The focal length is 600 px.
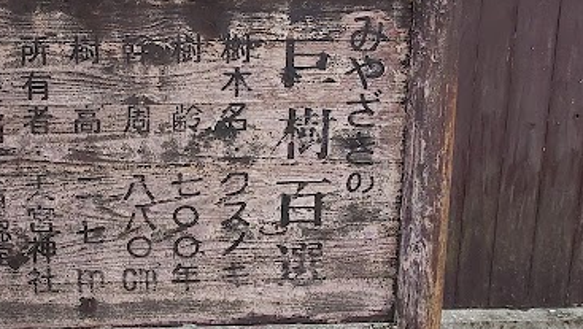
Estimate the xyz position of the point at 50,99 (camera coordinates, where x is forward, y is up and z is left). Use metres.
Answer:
(1.39, 0.16, 0.59)

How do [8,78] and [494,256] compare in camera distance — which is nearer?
[8,78]

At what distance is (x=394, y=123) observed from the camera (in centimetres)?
163

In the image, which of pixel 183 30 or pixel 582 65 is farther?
pixel 582 65

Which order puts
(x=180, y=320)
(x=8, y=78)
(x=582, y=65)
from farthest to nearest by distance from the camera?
(x=582, y=65), (x=180, y=320), (x=8, y=78)

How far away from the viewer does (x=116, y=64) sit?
55.8 inches

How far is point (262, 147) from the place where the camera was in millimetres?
1562

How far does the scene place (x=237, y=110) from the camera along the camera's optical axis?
1521mm

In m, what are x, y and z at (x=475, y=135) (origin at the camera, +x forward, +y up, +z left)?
(3.54, 0.17, -0.95)

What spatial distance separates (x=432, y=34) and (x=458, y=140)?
2.03 m

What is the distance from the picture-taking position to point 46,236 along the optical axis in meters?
1.47

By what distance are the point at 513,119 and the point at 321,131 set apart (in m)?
2.27

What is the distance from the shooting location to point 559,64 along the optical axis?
3536mm

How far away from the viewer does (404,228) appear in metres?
1.69

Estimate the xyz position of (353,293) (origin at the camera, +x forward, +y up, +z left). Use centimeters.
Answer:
(171, -34, -15)

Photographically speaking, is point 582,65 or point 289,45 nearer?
point 289,45

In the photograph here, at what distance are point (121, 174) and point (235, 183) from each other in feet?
0.98

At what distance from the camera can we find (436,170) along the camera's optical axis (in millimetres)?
1652

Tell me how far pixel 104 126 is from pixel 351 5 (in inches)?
27.0

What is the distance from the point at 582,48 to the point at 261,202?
2593 mm

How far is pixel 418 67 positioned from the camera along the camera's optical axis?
1590mm

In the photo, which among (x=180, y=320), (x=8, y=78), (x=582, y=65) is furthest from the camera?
(x=582, y=65)

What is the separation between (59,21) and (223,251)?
73cm
